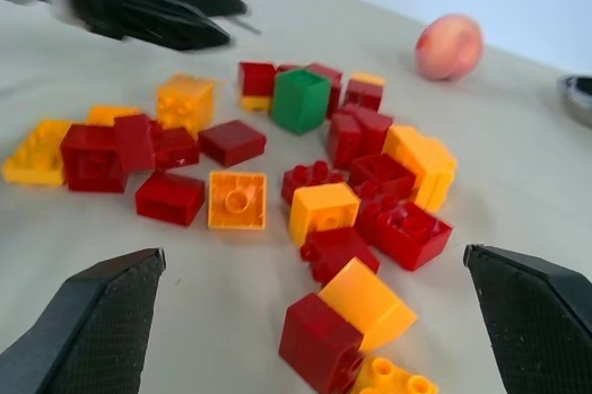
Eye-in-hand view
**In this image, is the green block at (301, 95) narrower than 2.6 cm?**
No

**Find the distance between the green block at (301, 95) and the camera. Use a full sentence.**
The green block at (301, 95) sits 0.347 m from the camera.

